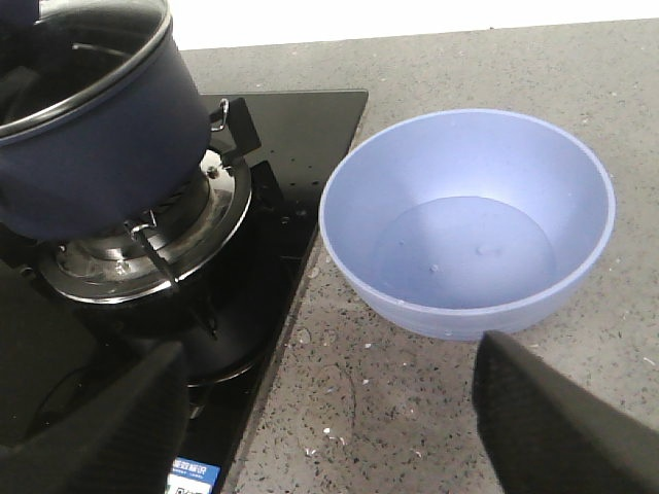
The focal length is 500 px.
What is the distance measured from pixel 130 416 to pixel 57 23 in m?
0.32

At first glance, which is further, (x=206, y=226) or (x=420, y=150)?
(x=206, y=226)

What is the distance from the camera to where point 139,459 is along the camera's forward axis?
0.09 meters

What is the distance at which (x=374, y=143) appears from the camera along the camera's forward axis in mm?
310

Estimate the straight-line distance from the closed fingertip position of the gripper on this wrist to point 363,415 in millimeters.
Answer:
170

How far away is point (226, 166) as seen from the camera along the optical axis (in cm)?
41.9

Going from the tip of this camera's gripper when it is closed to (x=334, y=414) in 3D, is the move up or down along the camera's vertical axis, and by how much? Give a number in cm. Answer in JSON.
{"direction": "down", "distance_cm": 6.6}

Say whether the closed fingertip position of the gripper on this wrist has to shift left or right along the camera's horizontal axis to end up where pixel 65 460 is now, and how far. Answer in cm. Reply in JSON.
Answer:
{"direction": "left", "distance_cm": 3.7}

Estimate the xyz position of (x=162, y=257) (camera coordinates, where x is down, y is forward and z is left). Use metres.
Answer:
(0.015, 0.348, 0.118)

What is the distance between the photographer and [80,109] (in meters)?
0.26

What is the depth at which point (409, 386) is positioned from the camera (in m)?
0.28

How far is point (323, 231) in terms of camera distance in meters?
0.27

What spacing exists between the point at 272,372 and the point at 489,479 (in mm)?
131

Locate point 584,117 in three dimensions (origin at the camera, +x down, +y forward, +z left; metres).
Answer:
(-0.091, 0.390, -0.192)

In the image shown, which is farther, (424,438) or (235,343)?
(235,343)

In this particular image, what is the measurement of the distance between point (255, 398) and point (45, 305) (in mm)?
189

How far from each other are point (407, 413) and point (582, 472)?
0.21m

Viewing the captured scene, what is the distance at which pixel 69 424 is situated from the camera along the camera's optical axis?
79 millimetres

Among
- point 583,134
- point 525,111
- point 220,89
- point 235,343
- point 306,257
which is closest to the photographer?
point 235,343

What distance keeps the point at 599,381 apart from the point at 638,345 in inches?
1.21

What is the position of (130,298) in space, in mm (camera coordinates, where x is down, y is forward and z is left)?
(43, 349, 140)

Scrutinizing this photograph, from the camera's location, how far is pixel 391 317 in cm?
25.2

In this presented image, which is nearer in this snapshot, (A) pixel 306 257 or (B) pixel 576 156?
(B) pixel 576 156

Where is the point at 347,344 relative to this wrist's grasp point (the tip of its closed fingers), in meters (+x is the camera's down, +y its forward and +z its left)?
(0.033, 0.187, -0.008)

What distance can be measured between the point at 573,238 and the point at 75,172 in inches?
10.68

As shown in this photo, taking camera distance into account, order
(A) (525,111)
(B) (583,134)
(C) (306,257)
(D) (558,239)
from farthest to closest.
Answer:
(A) (525,111), (B) (583,134), (C) (306,257), (D) (558,239)

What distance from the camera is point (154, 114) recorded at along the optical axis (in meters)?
0.29
